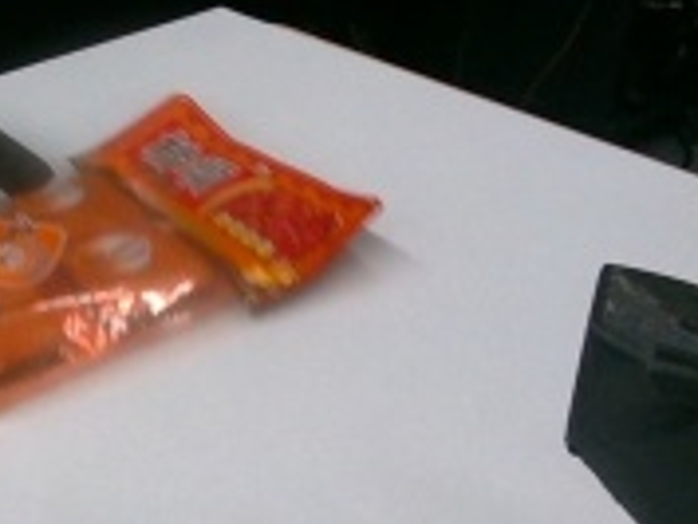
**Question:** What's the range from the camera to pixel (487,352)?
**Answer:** 0.391 m or so.

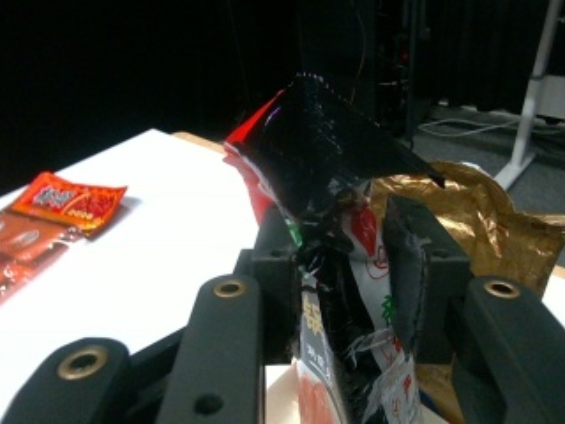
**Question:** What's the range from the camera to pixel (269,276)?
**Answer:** 0.077 m or so.

